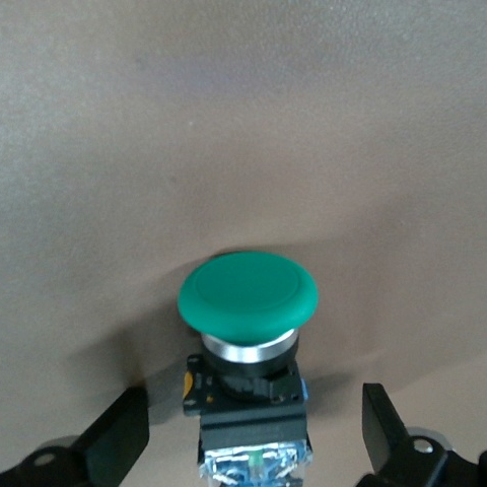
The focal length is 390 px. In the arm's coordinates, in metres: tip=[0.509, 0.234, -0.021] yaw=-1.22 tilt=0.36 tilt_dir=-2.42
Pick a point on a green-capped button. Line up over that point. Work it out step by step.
Green-capped button: pixel (242, 298)
Spot straight below the gripper: (256, 396)
Error right in the image ≈ -0.004 m
Error up in the image ≈ 0.068 m
Image right, in the arm's axes = (cos(yaw), sin(yaw)) = (cos(-1.22), sin(-1.22)) = (0.344, -0.939)
Image up, in the arm's axes = (-sin(yaw), cos(yaw)) = (0.939, 0.344)
Move = error right * image right + error up * image up = -0.004 * (0.344, -0.939) + 0.068 * (0.939, 0.344) = (0.062, 0.027) m
Target = tip + move = (0.509, 0.234) + (0.062, 0.027) = (0.571, 0.261) m
Distance to move = sqrt(0.062^2 + 0.027^2) = 0.068 m
Lined up before moving (within 0.02 m)? 0.068 >= 0.02, so no
